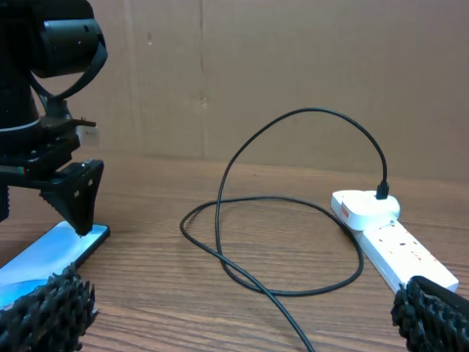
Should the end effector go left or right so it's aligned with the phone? Left
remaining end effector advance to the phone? 9.1 in
